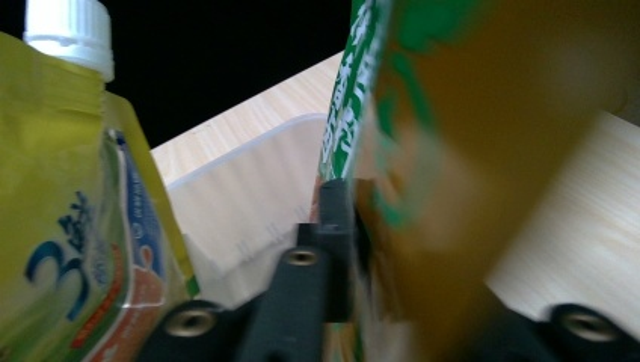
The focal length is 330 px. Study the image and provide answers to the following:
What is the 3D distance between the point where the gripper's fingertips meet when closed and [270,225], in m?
0.145

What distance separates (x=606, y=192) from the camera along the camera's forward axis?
0.785 ft

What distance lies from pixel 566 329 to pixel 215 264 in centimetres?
22.1

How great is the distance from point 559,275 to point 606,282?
0.025 meters

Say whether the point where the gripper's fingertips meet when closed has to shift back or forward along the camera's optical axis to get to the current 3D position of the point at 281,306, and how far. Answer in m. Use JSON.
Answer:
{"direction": "back", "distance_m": 0.053}

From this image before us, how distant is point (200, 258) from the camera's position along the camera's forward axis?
22.7 centimetres

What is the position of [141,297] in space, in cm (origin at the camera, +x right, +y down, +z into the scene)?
(-6.7, 4.4, 12.2)

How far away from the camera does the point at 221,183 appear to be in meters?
0.200

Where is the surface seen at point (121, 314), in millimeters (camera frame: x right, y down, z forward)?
(-67, 45, 110)

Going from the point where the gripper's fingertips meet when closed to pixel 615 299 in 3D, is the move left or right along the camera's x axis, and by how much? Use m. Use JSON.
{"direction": "right", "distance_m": 0.169}

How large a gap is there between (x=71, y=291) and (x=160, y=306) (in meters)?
0.042

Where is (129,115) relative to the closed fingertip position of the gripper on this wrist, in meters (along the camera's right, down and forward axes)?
(-0.088, -0.034, 0.024)

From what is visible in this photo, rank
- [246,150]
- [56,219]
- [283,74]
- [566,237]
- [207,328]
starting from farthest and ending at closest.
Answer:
1. [283,74]
2. [566,237]
3. [246,150]
4. [56,219]
5. [207,328]

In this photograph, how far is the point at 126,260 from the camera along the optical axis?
115 millimetres

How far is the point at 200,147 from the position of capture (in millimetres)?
341

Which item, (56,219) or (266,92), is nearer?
(56,219)

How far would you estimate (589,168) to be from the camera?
0.831 ft

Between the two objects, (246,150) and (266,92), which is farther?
(266,92)

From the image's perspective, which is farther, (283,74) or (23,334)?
(283,74)

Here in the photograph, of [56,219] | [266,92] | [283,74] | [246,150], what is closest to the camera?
[56,219]

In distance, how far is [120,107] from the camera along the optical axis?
0.130 m

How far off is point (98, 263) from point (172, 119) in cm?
68.3

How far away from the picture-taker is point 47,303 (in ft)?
0.262

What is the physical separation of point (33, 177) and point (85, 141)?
0.071 feet

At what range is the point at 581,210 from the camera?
23.4 centimetres

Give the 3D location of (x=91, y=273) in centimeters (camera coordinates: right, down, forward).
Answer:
(-6.6, 2.7, 9.4)

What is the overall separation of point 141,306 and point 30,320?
47 mm
